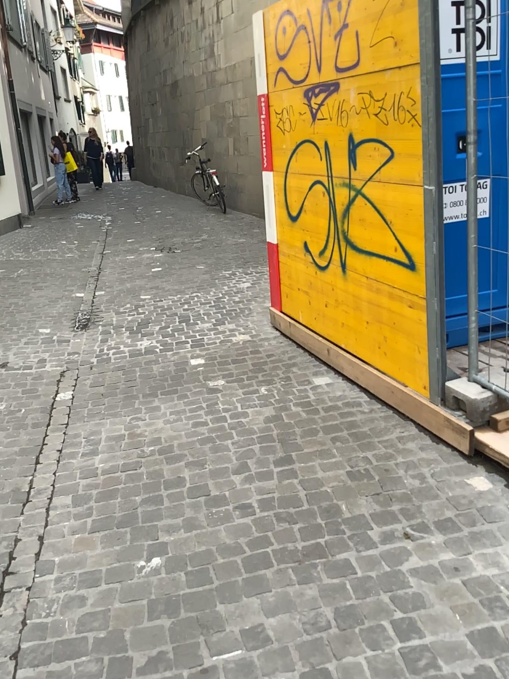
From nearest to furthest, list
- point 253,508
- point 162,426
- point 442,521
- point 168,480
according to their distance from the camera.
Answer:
point 442,521 → point 253,508 → point 168,480 → point 162,426

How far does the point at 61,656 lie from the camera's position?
2.05 meters

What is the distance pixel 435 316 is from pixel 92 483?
67.4 inches

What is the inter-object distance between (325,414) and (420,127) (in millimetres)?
1488

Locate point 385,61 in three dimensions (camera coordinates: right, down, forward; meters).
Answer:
(0.58, -1.23, 2.93)

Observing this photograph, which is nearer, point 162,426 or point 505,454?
point 505,454

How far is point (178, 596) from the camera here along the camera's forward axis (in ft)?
7.42

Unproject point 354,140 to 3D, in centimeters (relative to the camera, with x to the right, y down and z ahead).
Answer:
(51, -101, 337)

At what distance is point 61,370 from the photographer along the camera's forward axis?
439cm

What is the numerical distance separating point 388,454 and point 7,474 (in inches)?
69.1

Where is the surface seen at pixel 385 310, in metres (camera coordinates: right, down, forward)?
(0.66, -0.15, 3.40)

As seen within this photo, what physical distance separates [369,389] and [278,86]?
6.41ft

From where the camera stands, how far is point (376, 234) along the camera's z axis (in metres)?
3.33

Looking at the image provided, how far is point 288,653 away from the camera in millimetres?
1995

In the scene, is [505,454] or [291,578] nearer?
[291,578]

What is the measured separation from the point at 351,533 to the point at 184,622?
2.29 feet

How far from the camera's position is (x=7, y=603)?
2296 millimetres

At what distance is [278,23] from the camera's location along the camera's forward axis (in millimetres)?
3962

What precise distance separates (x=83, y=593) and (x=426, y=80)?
2.34 metres

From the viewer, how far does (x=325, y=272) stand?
4.00m

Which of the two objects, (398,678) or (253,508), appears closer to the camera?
(398,678)

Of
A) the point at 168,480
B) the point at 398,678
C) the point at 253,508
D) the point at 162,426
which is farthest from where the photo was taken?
the point at 162,426

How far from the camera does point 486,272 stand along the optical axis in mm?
3921
